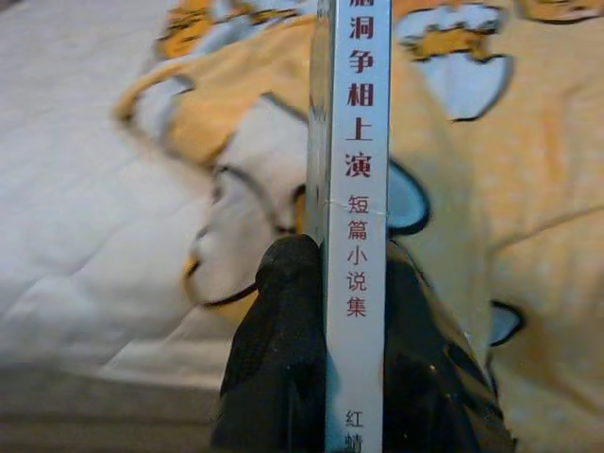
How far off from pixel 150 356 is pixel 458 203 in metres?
0.353

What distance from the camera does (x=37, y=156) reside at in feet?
1.779

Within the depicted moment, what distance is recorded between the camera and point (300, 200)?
313mm

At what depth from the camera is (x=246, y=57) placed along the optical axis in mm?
458

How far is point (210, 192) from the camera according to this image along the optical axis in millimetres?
400

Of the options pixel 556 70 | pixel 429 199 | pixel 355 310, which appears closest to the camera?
pixel 355 310

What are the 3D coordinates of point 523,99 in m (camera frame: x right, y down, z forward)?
(0.214, -0.127, 0.383)

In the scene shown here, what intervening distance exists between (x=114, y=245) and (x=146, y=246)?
0.139 ft

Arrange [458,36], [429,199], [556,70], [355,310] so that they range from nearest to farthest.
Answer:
[355,310] < [429,199] < [556,70] < [458,36]

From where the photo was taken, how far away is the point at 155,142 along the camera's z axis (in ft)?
1.545

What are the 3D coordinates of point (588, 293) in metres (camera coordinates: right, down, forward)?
(0.213, 0.052, 0.294)

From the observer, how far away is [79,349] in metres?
0.438

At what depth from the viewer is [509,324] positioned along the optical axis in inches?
12.00

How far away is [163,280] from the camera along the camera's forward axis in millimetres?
383

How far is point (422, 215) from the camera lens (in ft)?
0.839

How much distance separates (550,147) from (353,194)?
34.4 cm

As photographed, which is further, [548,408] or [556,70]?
[556,70]

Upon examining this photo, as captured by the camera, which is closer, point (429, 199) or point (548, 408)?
point (429, 199)

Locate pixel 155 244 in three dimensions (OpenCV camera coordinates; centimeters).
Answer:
(-15.9, 2.0, 39.1)

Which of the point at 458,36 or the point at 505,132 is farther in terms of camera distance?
the point at 458,36

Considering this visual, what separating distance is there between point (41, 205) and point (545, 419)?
0.575 meters

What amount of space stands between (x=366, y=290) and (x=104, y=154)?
20.82 inches

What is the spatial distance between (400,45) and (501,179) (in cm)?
25.6
